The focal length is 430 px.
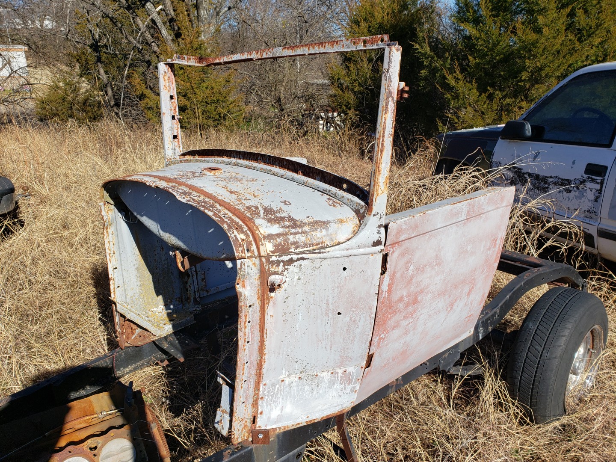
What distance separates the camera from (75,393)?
7.23ft

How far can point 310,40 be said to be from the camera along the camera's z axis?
1247 centimetres

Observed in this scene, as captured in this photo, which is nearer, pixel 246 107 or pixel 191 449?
pixel 191 449

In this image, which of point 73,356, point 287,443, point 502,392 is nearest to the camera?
point 287,443

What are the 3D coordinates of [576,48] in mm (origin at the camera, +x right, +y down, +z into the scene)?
(4682, -3188, 7574)

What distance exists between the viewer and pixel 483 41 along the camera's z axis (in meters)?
8.00

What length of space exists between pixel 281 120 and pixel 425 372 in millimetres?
8579

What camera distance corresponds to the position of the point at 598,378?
8.94 ft

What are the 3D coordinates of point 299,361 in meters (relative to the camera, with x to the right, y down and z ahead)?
(-0.03, 0.45, 1.50)

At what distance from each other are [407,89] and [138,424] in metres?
1.93

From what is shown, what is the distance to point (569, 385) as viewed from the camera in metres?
2.50

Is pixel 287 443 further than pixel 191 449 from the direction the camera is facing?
No

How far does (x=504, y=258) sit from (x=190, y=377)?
223 cm

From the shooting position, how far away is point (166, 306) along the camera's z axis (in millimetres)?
2537

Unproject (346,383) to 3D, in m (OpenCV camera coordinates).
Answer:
(0.15, 0.58, 1.64)

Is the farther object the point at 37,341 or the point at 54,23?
the point at 54,23

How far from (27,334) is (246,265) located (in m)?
2.75

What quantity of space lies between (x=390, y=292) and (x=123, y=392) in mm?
1453

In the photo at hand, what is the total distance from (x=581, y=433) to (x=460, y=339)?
35.4 inches

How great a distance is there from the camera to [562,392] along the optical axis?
2.29m

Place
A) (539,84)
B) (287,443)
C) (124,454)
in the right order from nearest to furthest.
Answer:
(287,443)
(124,454)
(539,84)

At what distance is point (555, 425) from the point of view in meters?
2.37

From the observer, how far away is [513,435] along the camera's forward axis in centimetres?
230
